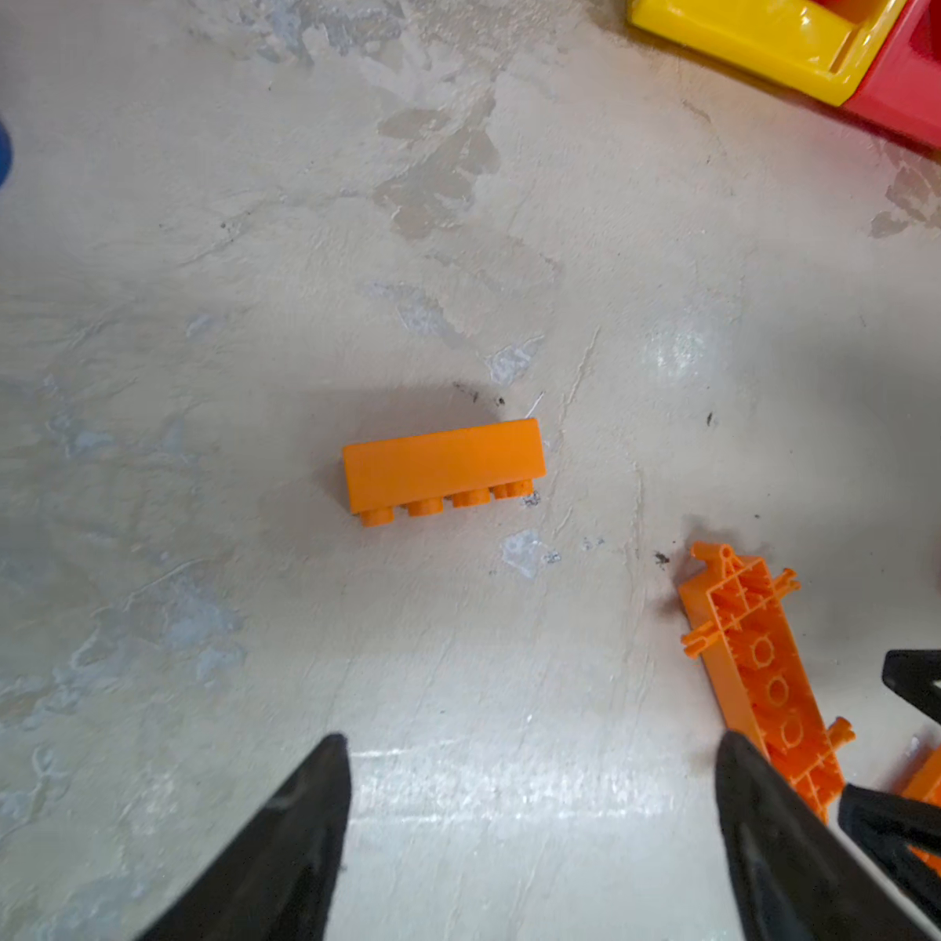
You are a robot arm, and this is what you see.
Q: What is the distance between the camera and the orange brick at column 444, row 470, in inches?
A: 6.5 inches
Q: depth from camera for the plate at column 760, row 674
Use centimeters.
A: 21.0 centimeters
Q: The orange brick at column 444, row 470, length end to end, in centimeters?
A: 6.2 centimeters
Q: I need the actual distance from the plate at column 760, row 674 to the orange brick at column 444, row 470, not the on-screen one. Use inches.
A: 5.9 inches
